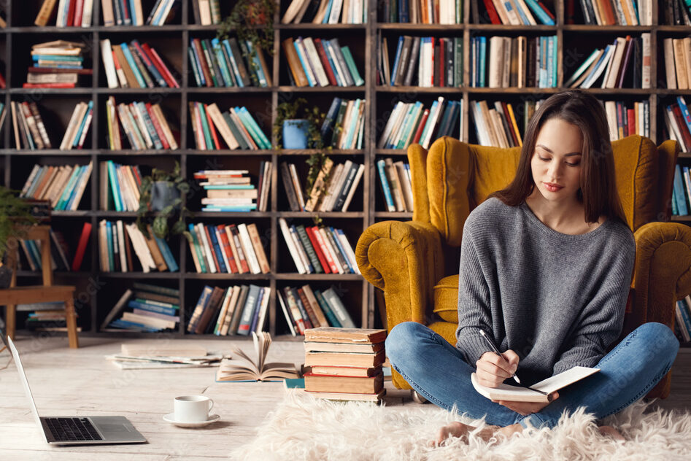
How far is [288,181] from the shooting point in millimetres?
3311

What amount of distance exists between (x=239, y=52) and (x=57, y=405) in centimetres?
204

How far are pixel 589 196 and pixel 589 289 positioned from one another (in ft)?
0.78

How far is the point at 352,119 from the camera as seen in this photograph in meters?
3.28

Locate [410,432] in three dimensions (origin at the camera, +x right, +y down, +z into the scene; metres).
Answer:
(0.15, 0.46, 1.43)

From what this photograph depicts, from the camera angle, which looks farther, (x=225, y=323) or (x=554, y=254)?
(x=225, y=323)

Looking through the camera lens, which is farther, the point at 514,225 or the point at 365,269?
the point at 365,269

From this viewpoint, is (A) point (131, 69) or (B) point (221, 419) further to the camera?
(A) point (131, 69)

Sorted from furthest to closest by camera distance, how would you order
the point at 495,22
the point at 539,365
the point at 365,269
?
the point at 495,22 > the point at 365,269 > the point at 539,365

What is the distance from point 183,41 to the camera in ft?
10.8

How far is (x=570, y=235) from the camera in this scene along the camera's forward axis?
1.65 metres

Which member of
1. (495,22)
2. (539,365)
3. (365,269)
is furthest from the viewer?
(495,22)

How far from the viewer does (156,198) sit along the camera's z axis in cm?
324

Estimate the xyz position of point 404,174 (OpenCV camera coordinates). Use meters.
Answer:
(0.31, -0.29, 3.27)

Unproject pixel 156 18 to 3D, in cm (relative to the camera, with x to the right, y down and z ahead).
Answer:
(-100, -113, 332)

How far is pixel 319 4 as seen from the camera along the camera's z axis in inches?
131

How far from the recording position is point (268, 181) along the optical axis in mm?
3318

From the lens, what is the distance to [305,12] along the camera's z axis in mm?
3379

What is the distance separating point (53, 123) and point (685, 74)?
3441 mm

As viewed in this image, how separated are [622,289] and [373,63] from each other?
80.0 inches

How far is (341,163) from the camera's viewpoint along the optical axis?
11.2 feet

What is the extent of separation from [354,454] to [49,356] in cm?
197

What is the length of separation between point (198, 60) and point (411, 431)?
8.21 ft
